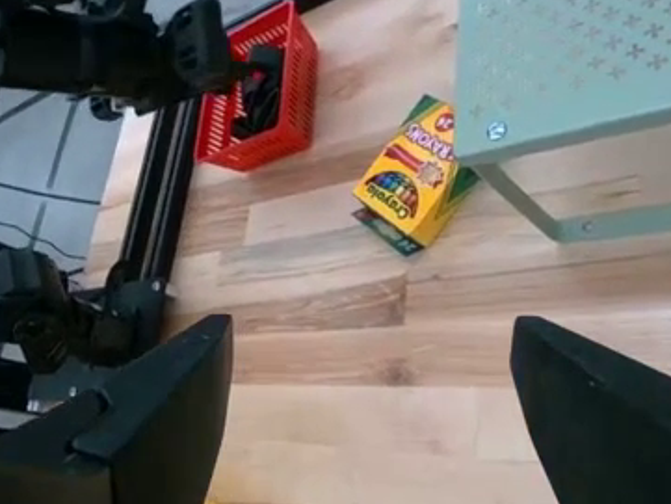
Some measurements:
**Which is farther from the spot the photo was taken from, the spot at pixel x=584, y=437 or the spot at pixel x=17, y=242? Reply in plain English.**
Checking the spot at pixel x=584, y=437 against the spot at pixel x=17, y=242, the farther from the camera turns out to be the spot at pixel x=17, y=242.

**Give me the depth of the spot at pixel x=580, y=343. Reply in plain English.**
The spot at pixel x=580, y=343 sits 9.3 cm from the camera.

**I want to know how far the spot at pixel x=584, y=437 is from the spot at pixel x=86, y=168. Reply in plain English.**
The segment joining the spot at pixel x=584, y=437 and the spot at pixel x=86, y=168 has a length of 308.8 cm.

**Quick one: depth of the spot at pixel x=523, y=43? Reply in plain English.**
Relative to the camera, the spot at pixel x=523, y=43 sits at a depth of 29.5 cm.

